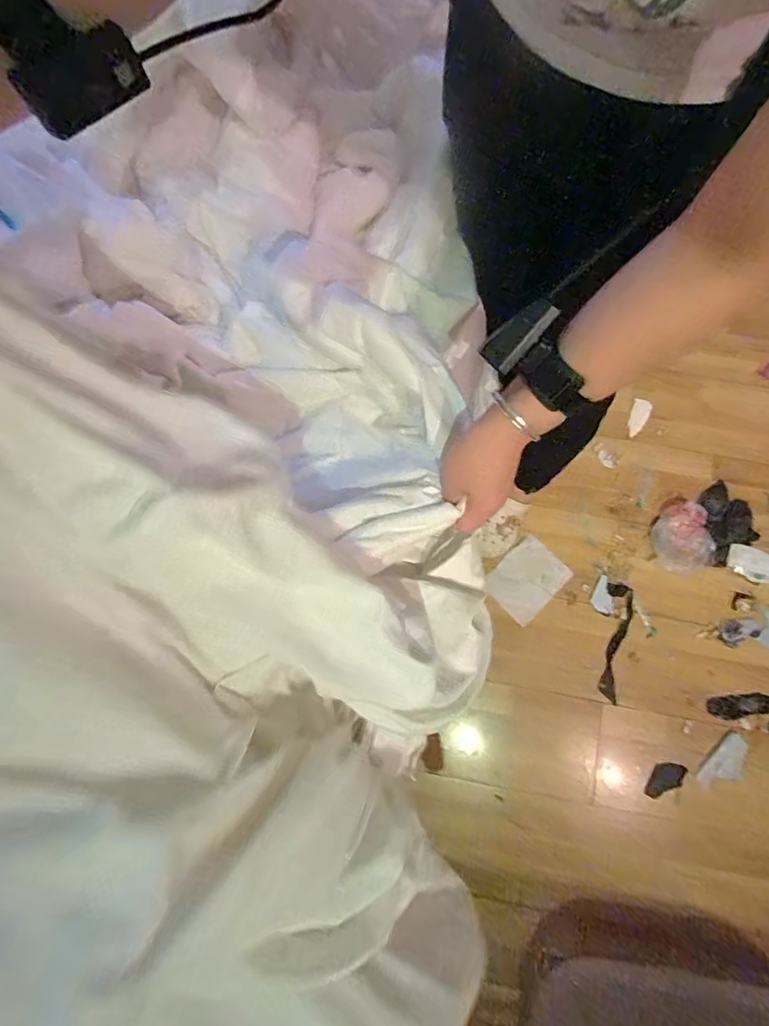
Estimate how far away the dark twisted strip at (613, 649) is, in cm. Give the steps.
Edge pixels: (622, 583), (610, 703)
True size ≈ 27.6 cm
Size in pixels = sqrt((622 - 610)^2 + (703 - 583)^2) = 121 px
Focal length ≈ 480 px
Depth = focal length * true size / size in pixels = 480 * 27.6 / 121 = 109.5 cm
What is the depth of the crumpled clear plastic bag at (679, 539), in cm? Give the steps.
Edge pixels: (681, 498), (681, 571)
True size ≈ 16.7 cm
Size in pixels = 571 - 498 = 73 px
Depth = focal length * true size / size in pixels = 480 * 16.7 / 73 = 109.8 cm
